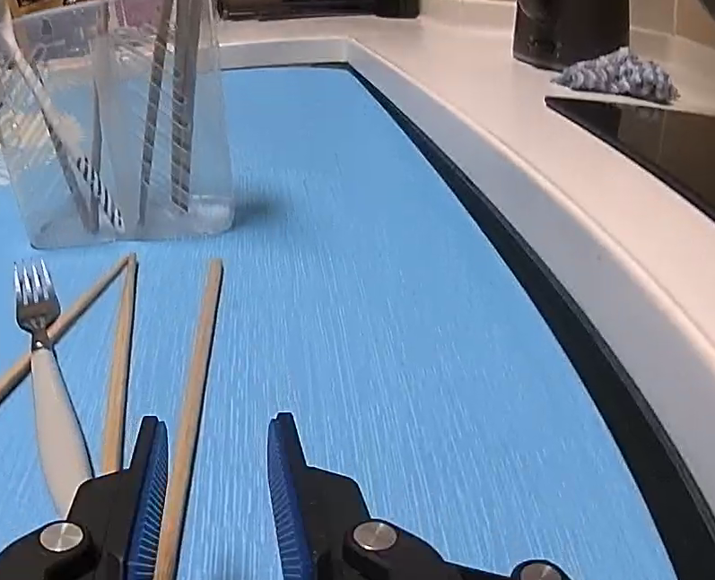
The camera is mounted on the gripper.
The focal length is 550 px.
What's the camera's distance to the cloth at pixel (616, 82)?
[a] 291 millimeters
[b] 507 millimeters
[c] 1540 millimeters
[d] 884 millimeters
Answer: b
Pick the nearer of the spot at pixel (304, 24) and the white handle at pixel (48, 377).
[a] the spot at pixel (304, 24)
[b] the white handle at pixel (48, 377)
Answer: b
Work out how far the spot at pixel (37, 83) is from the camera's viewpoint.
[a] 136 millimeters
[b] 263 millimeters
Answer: b
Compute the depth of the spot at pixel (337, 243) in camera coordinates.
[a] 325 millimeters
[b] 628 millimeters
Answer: a
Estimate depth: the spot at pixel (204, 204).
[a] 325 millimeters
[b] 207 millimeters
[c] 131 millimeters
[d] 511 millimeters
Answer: a
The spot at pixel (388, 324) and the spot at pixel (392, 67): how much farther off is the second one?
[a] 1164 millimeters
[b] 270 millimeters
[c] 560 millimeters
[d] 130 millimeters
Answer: b
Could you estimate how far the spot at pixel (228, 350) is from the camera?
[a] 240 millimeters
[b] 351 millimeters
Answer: a
